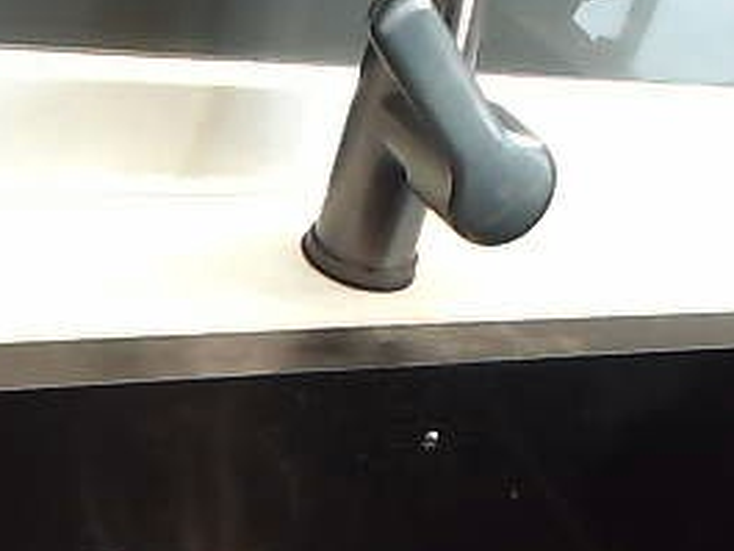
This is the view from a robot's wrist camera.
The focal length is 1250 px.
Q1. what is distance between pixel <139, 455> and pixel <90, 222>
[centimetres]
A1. 11.6 cm

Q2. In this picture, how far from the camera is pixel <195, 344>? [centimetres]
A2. 42.8 cm

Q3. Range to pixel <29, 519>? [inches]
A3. 16.0 in

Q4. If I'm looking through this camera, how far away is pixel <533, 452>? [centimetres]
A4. 50.3 cm

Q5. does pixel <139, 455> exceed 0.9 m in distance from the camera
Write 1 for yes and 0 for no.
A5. 0

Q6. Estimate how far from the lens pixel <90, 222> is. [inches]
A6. 19.4 in

